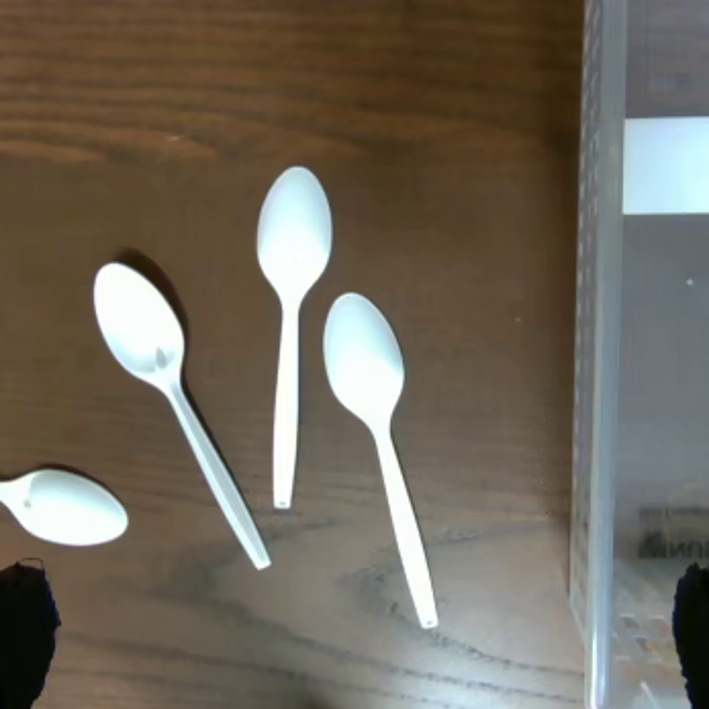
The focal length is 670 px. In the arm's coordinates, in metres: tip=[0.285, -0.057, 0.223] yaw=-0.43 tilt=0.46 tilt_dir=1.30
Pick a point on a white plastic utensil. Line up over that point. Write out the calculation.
White plastic utensil: pixel (295, 231)
Where the gripper would land: (388, 435)
Error right in the picture ≈ -0.046 m
Error up in the picture ≈ 0.099 m
Picture right, in the arm's axes = (cos(yaw), sin(yaw)) = (cos(-0.43), sin(-0.43)) = (0.909, -0.417)
Picture up, in the arm's axes = (-sin(yaw), cos(yaw)) = (0.417, 0.909)
Move = error right × picture right + error up × picture up = -0.046 × (0.909, -0.417) + 0.099 × (0.417, 0.909) = (-0.001, 0.109) m
New position = tip + move = (0.285, -0.057) + (-0.001, 0.109) = (0.284, 0.052) m
Distance to move = √((-0.001)² + 0.109²) = 0.109 m
Lined up before the move (within 0.02 m)? 0.109 ≥ 0.02, so no
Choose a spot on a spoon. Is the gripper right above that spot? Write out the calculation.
Spoon: pixel (362, 354)
Where the gripper would land: (388, 435)
Error right in the picture ≈ -0.013 m
Error up in the picture ≈ 0.040 m
Picture right, in the arm's axes = (cos(yaw), sin(yaw)) = (cos(-0.43), sin(-0.43)) = (0.909, -0.417)
Picture up, in the arm's axes = (-sin(yaw), cos(yaw)) = (0.417, 0.909)
Move = error right × picture right + error up × picture up = -0.013 × (0.909, -0.417) + 0.040 × (0.417, 0.909) = (0.005, 0.042) m
New position = tip + move = (0.285, -0.057) + (0.005, 0.042) = (0.290, -0.015) m
Distance to move = √(0.005² + 0.042²) = 0.042 m
Lined up (within 0.02 m)? 0.042 ≥ 0.02, so no
